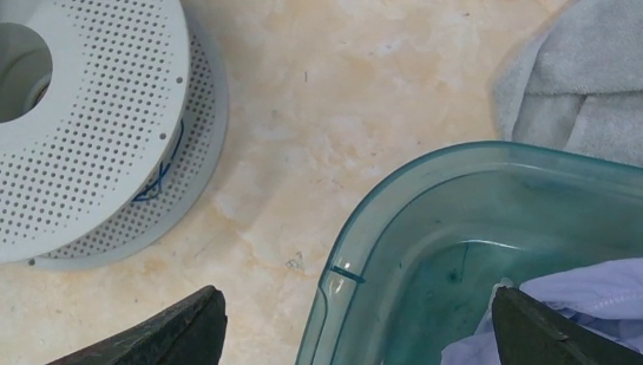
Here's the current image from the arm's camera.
Operator: Between the point at (x=584, y=41) and the point at (x=251, y=85), what's closest to the camera?
Robot: The point at (x=584, y=41).
Operator: what's the real distance the point at (x=584, y=41) to the point at (x=251, y=85)
I need it in inches. Round it. Write numbers in words.
Robot: Eight inches.
Operator: depth of the point at (x=465, y=123)
I need it in inches. Round it. Write numbers in words.
Robot: Twelve inches.
Operator: How far from the camera would you say the point at (x=37, y=349) is, in inches? Round it. Write numbers in words.
Robot: Thirteen inches.
Operator: Tell me the distance from the camera to the point at (x=56, y=32). I need it in inches. Round it. Write numbers in words.
Robot: Eleven inches.
